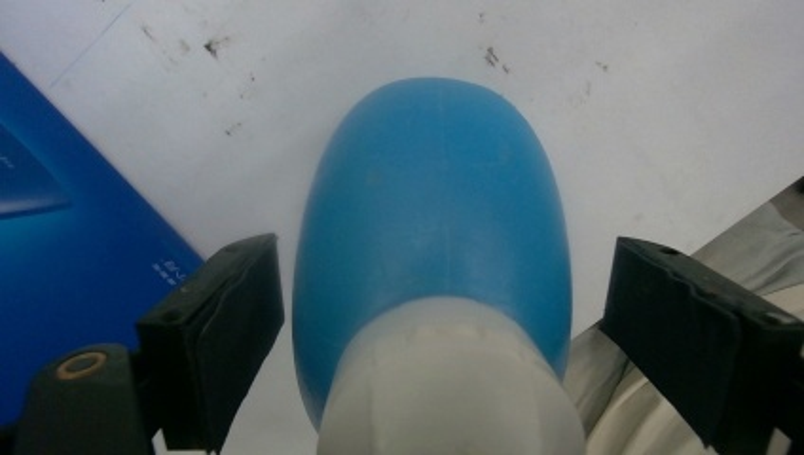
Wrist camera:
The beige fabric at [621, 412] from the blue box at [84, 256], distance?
418 mm.
